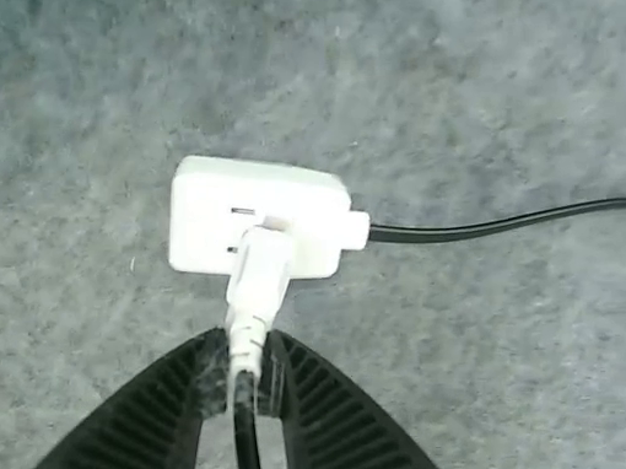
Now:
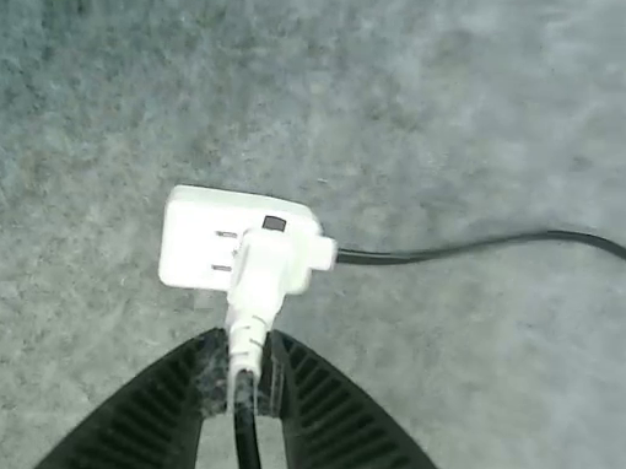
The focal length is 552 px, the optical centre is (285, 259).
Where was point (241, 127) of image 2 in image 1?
[256, 83]
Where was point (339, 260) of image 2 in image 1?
[373, 238]
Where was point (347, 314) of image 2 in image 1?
[387, 301]
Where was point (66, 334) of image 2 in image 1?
[74, 325]
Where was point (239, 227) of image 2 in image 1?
[255, 199]
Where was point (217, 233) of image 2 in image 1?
[233, 210]
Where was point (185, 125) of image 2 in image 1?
[192, 83]
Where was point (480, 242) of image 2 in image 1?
[544, 213]
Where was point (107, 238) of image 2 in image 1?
[112, 217]
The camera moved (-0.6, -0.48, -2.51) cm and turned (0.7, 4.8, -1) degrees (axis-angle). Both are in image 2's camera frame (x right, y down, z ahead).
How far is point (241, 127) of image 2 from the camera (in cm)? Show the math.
Match in image 1: (256, 83)
Lens distortion: small
With the camera's turn undone = (256, 83) rotated by (-0.7, -4.8, 1) degrees = (213, 88)
Shift in y = 88 − 127 = -39 px
Pixels from centre = 88 − 259 = -171 px
Depth = (focal length × move down − pixels from centre × move ahead) ÷ shift = (552 × (-0.48) − (-171) × (-2.51)) ÷ (-39) = (-264.96 − 429.21) ÷ (-39) = -694.17 ÷ (-39) = 17.8 cm
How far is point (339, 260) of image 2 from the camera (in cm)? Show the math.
Match in image 1: (373, 238)
Lens distortion: small
With the camera's turn undone = (373, 238) rotated by (-0.7, -4.8, 1) degrees = (326, 246)
Shift in y = 246 − 260 = -14 px
Pixels from centre = 246 − 259 = -13 px
Depth = (focal length × move down − pixels from centre × move ahead) ÷ shift = (552 × (-0.48) − (-13) × (-2.51)) ÷ (-14) = (-264.96 − 32.63) ÷ (-14) = -297.59 ÷ (-14) = 21.3 cm
